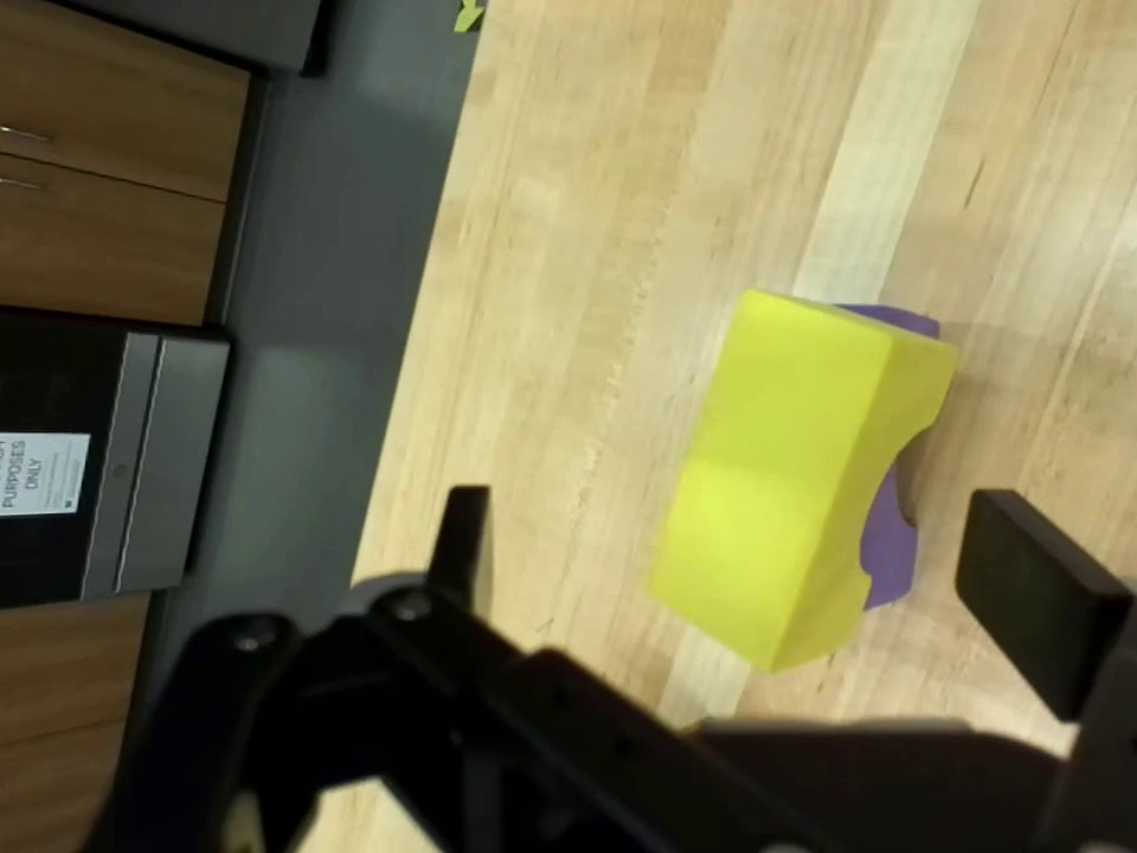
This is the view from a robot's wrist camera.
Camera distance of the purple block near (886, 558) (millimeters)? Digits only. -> 219
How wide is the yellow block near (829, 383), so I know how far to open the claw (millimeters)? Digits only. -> 41
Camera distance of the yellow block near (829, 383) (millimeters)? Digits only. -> 180
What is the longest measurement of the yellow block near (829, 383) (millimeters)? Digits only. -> 78
